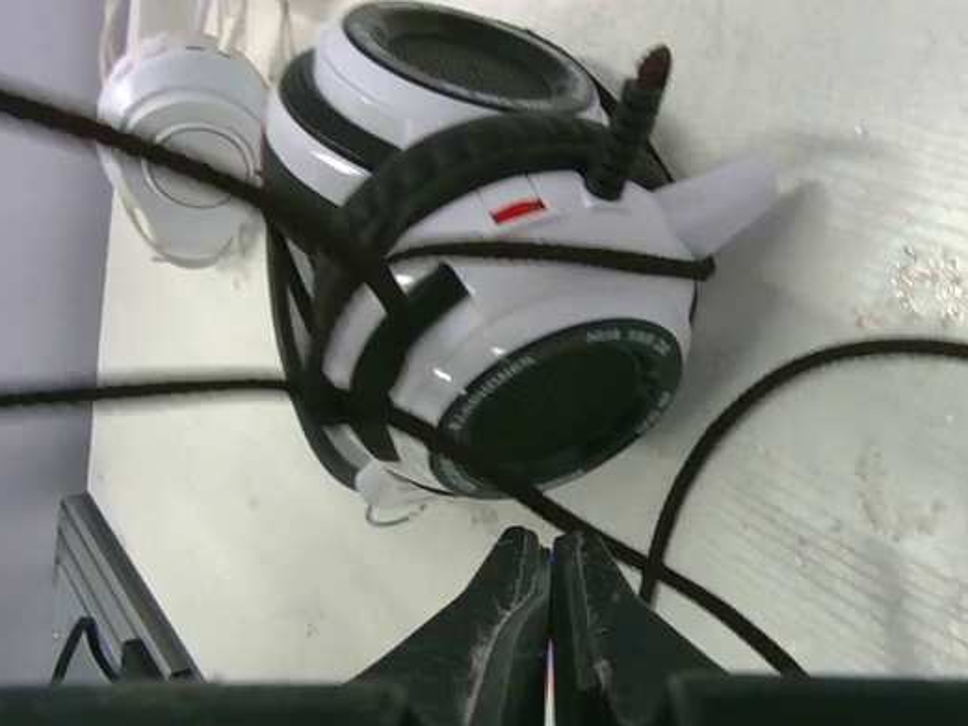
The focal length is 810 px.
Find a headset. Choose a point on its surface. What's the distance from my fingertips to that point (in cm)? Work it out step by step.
Where the fingertips would meet: pixel (550, 543), depth ≈ 14.9 cm
Headset: pixel (448, 134), depth ≈ 16.9 cm
Forward = object depth − fingertip depth = 16.9 − 14.9 = 2.0 cm
Right of the fingertips ≈ -2.2 cm
Down from the fingertips ≈ -8.3 cm
Distance = √(forward² + right² + down²) = √(2.0² + (-2.2)² + (-8.3)²) = 8.8 cm
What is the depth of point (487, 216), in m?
0.16
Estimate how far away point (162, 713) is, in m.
0.03
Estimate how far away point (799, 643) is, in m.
0.21
